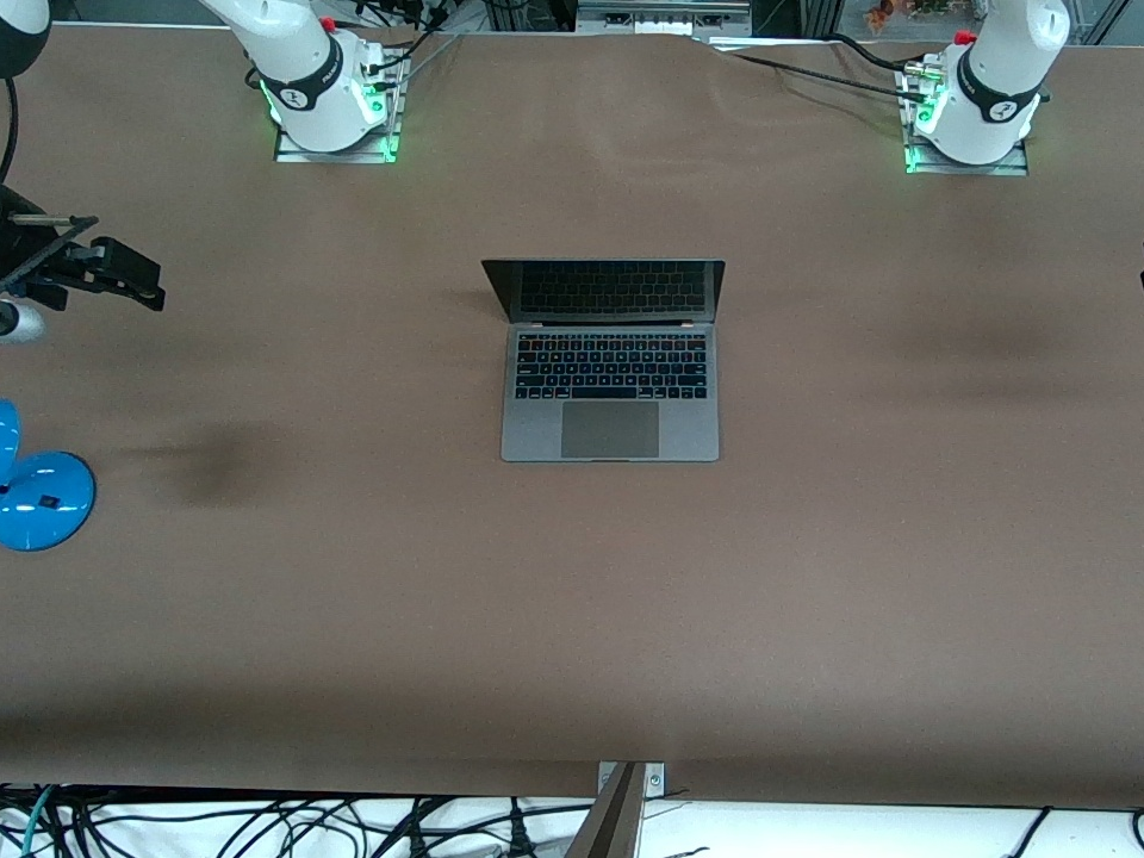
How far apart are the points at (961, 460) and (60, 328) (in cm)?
133.1
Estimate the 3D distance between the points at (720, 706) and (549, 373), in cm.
51.0
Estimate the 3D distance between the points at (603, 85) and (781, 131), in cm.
30.3
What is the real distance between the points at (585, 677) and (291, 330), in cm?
66.7
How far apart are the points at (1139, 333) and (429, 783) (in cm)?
117.5
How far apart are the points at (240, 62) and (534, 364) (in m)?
0.75
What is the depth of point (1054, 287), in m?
1.18
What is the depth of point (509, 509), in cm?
106.7
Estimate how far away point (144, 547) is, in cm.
105.3
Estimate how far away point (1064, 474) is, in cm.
108.4
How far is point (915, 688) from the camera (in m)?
0.99
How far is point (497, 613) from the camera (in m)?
1.02
